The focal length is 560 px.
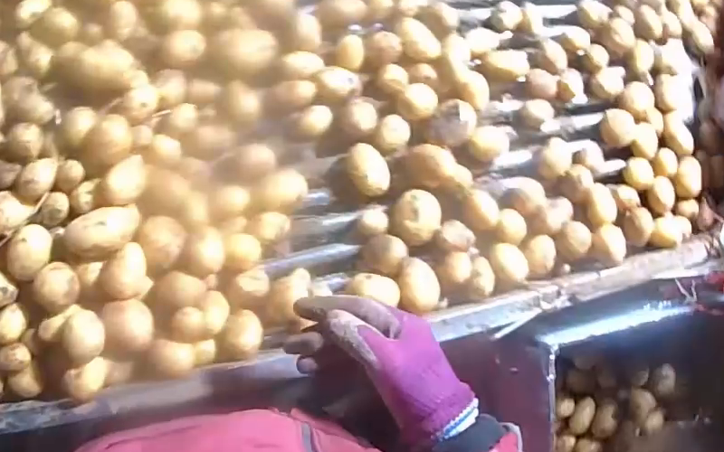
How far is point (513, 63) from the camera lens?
0.634 metres

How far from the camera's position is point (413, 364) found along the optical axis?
0.384 metres

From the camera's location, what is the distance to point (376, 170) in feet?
1.907

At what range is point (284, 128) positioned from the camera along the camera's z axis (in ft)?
1.874

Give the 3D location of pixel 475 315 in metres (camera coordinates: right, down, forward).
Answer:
(0.121, 0.090, 0.573)

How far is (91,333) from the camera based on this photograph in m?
0.454

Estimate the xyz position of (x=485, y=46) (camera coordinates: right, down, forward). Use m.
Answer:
(0.153, -0.210, 0.626)

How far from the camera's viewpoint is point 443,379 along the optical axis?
1.261 feet

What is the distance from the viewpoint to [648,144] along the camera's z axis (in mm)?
665

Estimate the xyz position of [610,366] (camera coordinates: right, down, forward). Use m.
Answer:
(0.395, 0.197, 0.783)

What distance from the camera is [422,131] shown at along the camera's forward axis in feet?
1.941

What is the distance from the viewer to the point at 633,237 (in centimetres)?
63.3
